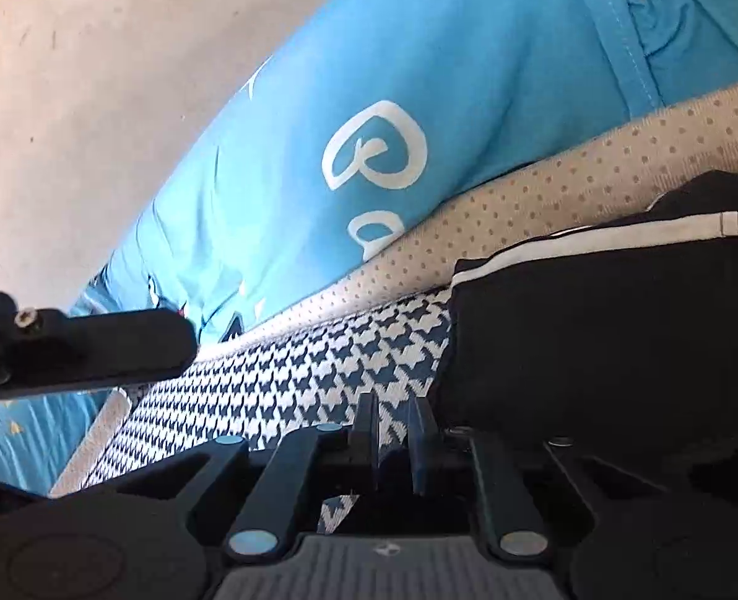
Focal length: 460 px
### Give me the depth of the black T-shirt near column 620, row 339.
12.3 cm

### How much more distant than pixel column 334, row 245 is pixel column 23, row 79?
33.6 cm

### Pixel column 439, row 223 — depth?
24.4 cm

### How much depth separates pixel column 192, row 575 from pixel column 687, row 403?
5.2 cm

